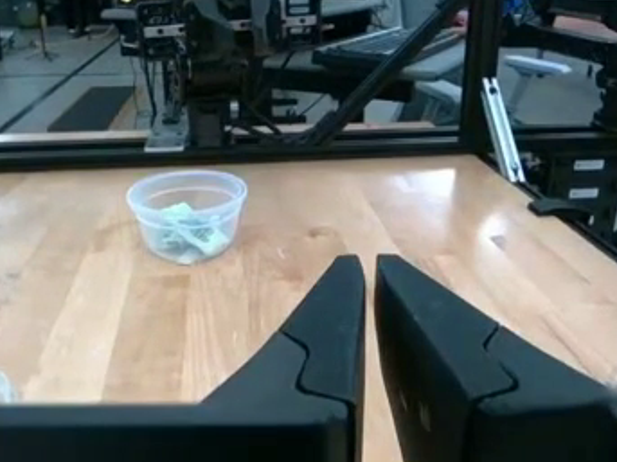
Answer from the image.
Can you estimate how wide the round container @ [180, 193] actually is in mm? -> 87 millimetres
